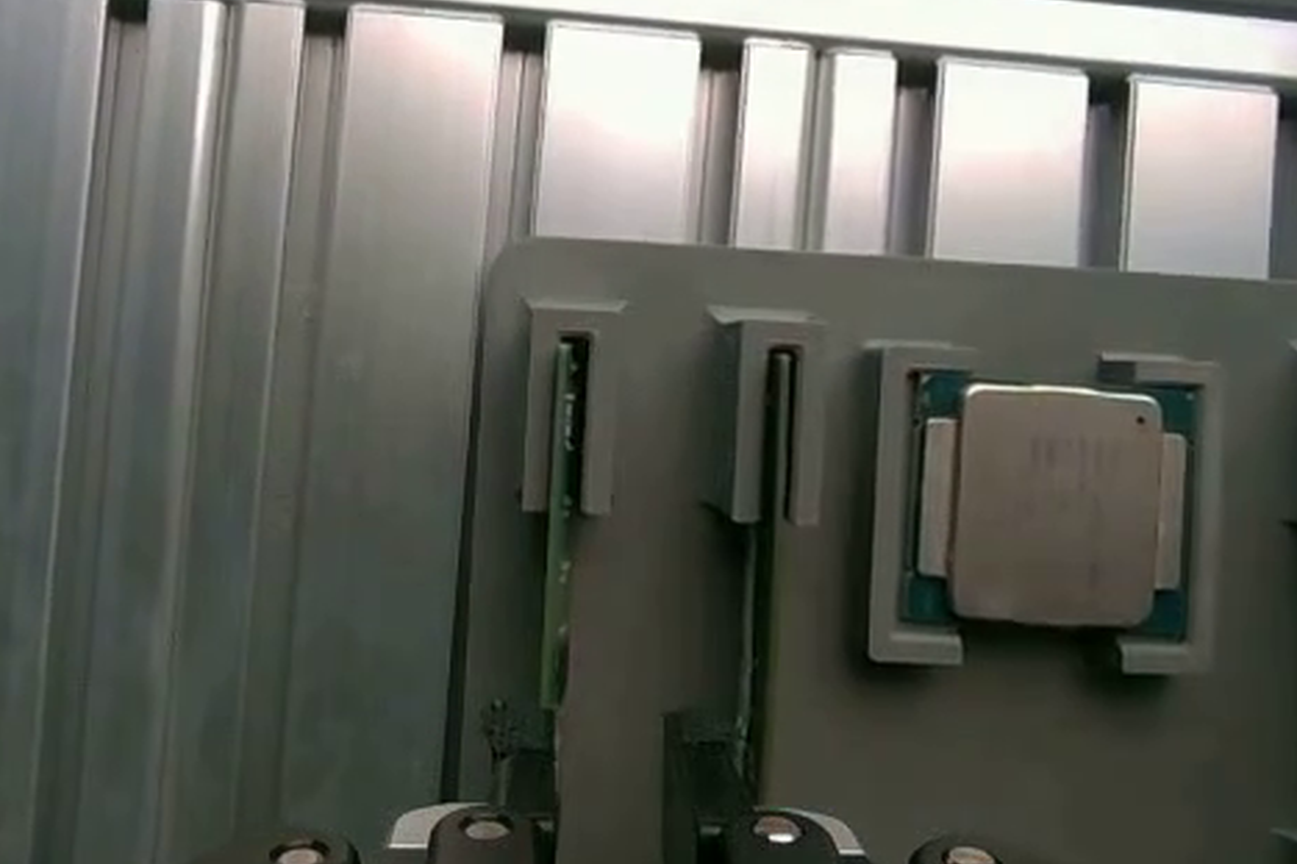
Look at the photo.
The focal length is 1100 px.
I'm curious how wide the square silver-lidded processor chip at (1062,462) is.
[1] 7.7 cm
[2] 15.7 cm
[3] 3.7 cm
3
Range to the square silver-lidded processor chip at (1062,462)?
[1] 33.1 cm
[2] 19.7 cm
2
